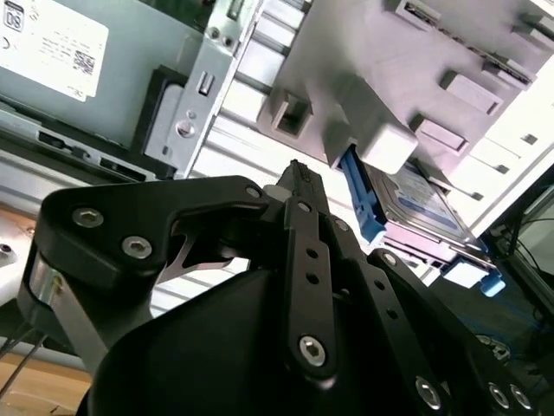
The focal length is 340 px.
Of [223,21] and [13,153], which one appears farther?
[13,153]

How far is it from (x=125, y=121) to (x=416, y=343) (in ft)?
0.591

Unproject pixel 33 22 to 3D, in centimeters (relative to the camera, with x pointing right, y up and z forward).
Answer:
(-11.7, 8.8, 16.4)

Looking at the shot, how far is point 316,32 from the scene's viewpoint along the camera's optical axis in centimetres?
30.2

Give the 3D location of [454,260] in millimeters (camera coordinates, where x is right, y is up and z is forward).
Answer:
(130, -40, 248)

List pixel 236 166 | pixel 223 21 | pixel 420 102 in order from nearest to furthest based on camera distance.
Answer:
pixel 223 21 < pixel 420 102 < pixel 236 166

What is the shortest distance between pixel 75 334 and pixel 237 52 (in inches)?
5.27

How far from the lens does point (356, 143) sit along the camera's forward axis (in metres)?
0.317

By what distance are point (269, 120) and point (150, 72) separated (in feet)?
0.595

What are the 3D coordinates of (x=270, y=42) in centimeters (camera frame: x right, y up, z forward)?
(-0.5, 14.9, 31.0)

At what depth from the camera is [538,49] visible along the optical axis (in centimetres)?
30.1

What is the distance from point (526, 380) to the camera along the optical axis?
204.3 centimetres

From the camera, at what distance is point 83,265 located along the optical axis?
70 mm

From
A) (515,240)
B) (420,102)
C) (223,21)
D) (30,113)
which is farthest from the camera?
(515,240)

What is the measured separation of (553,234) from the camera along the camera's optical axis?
128.1cm

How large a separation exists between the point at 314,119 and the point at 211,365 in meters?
0.311

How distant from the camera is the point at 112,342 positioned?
0.216 ft

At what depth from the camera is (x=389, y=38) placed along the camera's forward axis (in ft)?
0.991

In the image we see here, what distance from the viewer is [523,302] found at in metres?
1.653

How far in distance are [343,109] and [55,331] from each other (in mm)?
293

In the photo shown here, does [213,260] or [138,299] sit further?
[213,260]

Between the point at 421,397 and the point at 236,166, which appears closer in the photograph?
the point at 421,397

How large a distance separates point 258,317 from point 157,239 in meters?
0.029
